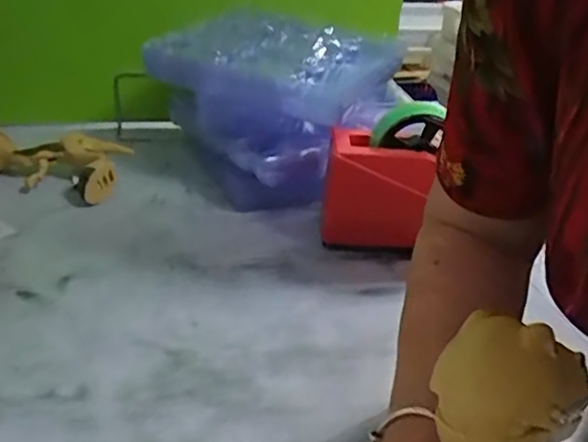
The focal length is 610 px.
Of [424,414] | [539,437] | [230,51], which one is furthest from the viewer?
[230,51]

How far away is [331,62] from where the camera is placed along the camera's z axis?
630 mm

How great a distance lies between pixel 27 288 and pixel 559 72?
1.381ft

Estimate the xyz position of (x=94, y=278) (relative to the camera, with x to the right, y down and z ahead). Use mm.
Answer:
(-169, 48, 511)

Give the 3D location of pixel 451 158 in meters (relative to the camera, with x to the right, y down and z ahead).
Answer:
(0.089, -0.035, 0.343)

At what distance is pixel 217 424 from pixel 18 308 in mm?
196

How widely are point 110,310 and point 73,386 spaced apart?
8.2 cm

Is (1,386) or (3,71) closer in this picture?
(1,386)

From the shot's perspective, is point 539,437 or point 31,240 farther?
point 31,240

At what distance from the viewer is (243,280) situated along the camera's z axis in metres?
0.528

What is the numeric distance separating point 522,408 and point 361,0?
0.628 meters

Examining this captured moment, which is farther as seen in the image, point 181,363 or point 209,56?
point 209,56

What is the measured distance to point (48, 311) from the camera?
469mm

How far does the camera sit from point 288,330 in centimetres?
47.2

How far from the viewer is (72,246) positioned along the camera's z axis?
1.822 feet

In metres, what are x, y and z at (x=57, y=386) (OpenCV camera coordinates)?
(-0.159, 0.111, 0.405)

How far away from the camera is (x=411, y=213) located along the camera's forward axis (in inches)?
22.56

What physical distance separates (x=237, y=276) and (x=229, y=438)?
0.178m

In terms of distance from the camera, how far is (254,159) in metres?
0.621

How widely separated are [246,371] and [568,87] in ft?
0.912

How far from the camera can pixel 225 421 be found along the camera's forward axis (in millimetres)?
386

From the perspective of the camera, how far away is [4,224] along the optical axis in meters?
0.569

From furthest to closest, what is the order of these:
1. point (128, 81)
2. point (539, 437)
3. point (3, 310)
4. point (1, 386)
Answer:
point (128, 81)
point (3, 310)
point (1, 386)
point (539, 437)
